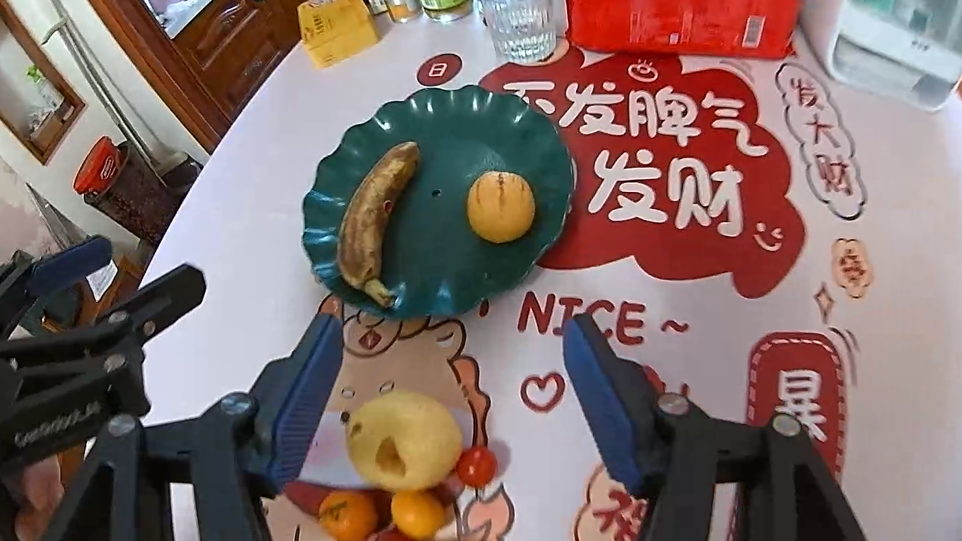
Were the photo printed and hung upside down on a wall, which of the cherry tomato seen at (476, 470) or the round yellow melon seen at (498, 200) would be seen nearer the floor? the round yellow melon
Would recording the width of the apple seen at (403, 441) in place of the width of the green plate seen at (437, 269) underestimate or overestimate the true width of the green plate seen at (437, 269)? underestimate
